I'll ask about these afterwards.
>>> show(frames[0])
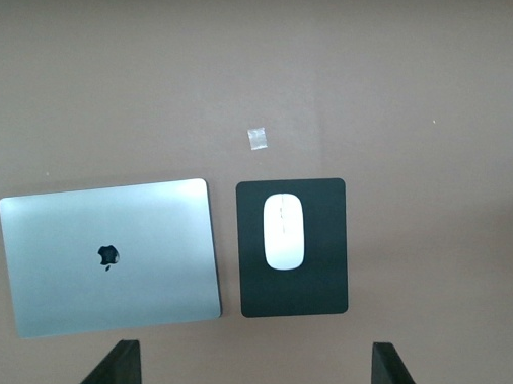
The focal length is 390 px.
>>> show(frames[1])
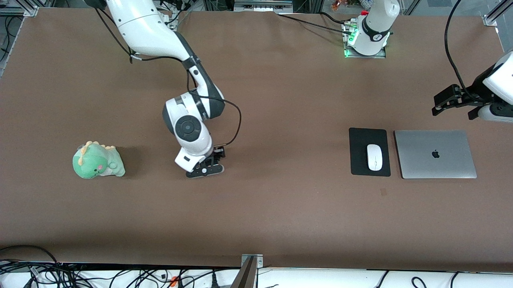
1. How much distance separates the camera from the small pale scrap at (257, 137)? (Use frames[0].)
Its depth is about 58.7 cm.
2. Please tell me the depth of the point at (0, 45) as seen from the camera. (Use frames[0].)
Depth: 59.7 cm.
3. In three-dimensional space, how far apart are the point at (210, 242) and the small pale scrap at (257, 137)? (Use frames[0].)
About 17.1 cm apart.
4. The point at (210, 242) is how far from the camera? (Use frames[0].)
Depth: 58.4 cm.
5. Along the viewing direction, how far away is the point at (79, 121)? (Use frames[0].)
59.6 cm or so.
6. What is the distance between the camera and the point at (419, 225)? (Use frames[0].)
I'd estimate 58.2 cm.
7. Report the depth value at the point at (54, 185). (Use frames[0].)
The camera is 60.1 cm from the point at (54, 185).
